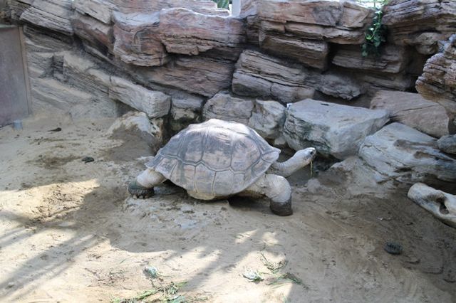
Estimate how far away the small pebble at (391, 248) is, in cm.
421.5
